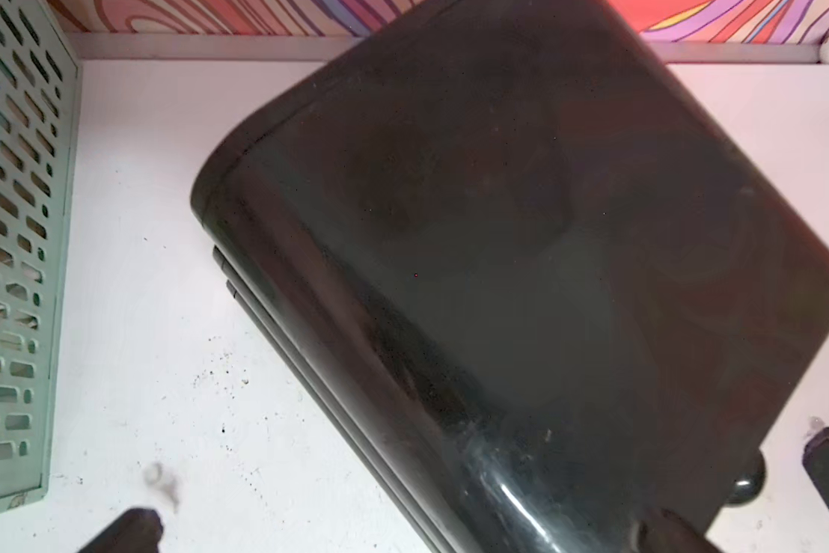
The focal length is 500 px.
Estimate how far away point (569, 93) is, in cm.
19.3
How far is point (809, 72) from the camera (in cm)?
50.6
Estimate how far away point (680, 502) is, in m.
0.159
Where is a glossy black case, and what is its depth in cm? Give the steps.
Location: (530, 276)
Endpoints: (331, 62), (721, 503)
Apparent span = √((721 - 331)² + (503 - 62)²) = 589 px
Physical span ≈ 18.8 cm
Depth = focal length × physical span / apparent span = 500 × 18.8 / 589 = 16.0 cm
